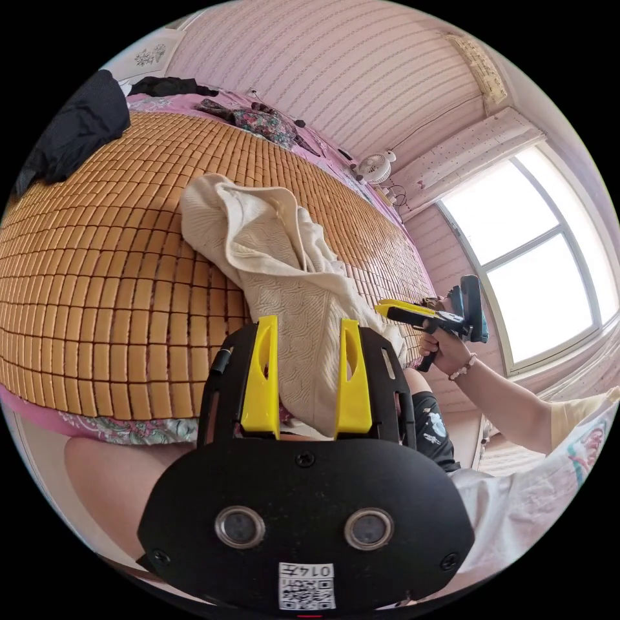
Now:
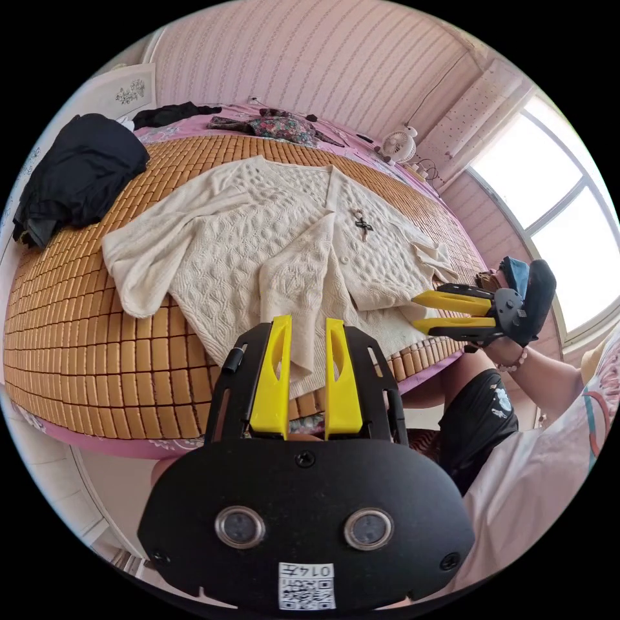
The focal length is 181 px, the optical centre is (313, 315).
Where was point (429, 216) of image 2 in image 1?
[386, 237]
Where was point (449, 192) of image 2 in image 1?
[413, 220]
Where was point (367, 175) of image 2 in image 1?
[332, 187]
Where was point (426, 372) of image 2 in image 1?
hidden
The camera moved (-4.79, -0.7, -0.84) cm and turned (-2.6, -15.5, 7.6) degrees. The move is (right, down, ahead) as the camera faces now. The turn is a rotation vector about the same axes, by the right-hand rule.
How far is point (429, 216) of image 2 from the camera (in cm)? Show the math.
In image 1: (386, 237)
Lens distortion: too large to triangulate
Estimated depth ≈ 68.1 cm
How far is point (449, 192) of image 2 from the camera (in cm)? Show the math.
In image 1: (413, 220)
Lens distortion: too large to triangulate
Estimated depth ≈ 128.3 cm
